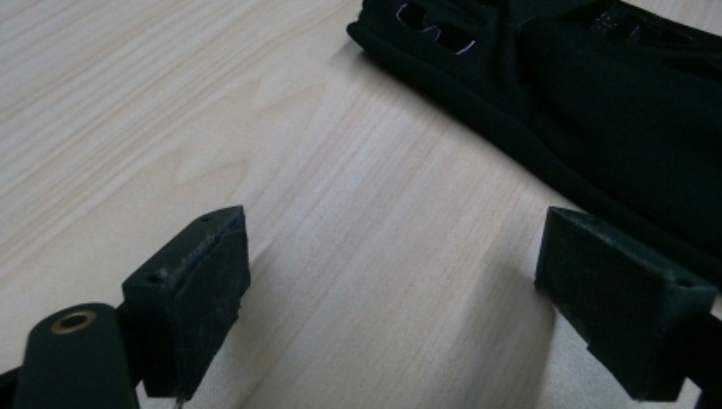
whats closer to the camera the point at 690,353 or the point at 72,264
[A] the point at 72,264 [B] the point at 690,353
[B] the point at 690,353
Of the point at 36,96 and the point at 704,266, which is a longer way from the camera?
[A] the point at 704,266 [B] the point at 36,96
[B] the point at 36,96
If I'm looking through this camera, how far away is the point at 380,302?
[A] 3 inches [B] 4 inches [C] 1 inch [D] 2 inches
[B] 4 inches
Give me the depth of the point at 508,317.
[A] 2 inches [B] 4 inches
[B] 4 inches
How far is the point at 704,266 located from the point at 36,96?
[A] 78 inches [B] 9 inches [C] 38 inches [D] 18 inches
[B] 9 inches
The point at 438,293 — depth?
[A] 2 inches [B] 1 inch [C] 8 inches [D] 4 inches
[D] 4 inches
